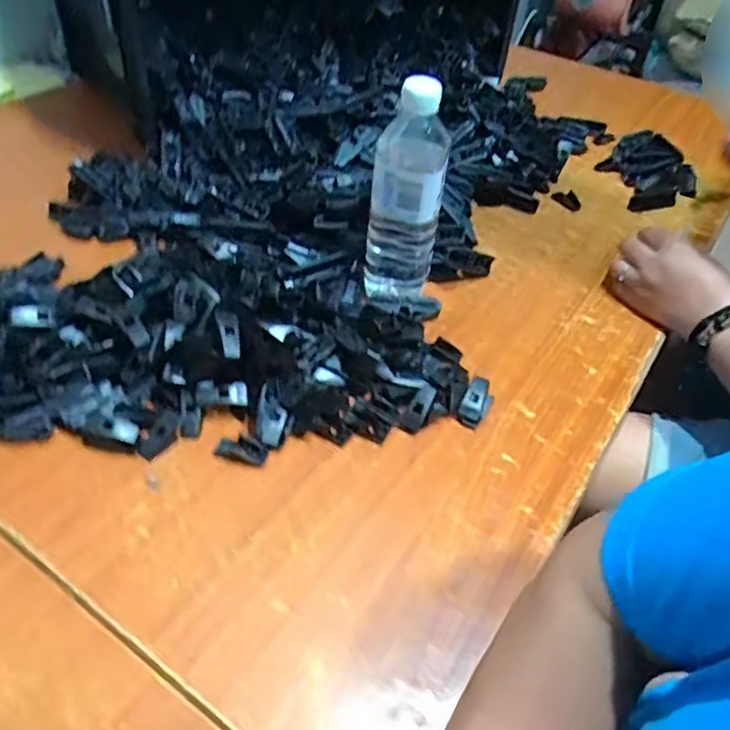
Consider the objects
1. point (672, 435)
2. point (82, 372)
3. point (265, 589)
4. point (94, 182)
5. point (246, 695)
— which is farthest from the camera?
point (94, 182)

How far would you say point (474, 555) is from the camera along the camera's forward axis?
0.446 m

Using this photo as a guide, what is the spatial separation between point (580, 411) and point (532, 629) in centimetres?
28.3

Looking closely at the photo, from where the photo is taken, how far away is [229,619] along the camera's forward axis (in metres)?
0.398

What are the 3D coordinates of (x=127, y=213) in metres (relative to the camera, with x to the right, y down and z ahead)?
(-0.262, -0.168, 0.696)

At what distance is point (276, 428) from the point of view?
1.654ft

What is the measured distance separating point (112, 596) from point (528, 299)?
48.9cm

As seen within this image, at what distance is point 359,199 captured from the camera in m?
0.639

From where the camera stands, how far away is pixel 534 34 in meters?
2.385

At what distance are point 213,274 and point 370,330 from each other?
0.152 meters

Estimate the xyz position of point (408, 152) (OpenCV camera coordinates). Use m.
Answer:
(0.039, -0.189, 0.559)

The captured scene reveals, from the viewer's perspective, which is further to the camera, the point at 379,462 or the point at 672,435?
the point at 672,435

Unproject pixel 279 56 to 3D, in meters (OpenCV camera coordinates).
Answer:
(-0.127, -0.458, 0.934)

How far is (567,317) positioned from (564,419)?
0.495 feet

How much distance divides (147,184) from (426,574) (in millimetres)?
542

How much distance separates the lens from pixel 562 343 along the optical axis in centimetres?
62.9

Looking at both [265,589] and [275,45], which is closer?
[265,589]

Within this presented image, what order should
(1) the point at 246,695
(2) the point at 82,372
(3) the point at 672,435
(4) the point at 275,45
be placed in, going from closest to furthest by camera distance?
(1) the point at 246,695, (2) the point at 82,372, (3) the point at 672,435, (4) the point at 275,45

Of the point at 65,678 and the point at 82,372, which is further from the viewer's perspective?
the point at 82,372

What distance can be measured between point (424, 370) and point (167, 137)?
1.478 ft

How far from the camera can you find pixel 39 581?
1.347 feet

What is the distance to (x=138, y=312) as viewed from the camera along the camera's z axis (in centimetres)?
50.9

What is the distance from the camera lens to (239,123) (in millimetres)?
775
